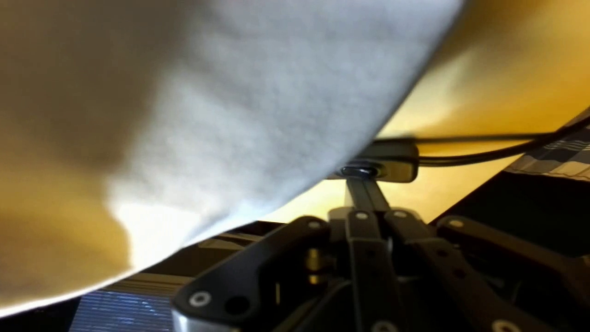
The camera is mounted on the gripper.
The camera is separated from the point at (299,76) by 6.6 centimetres.
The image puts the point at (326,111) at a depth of 7.2 centimetres.
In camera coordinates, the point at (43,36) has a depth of 4.8 centimetres.
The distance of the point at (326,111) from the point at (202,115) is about 2.6 centimetres.
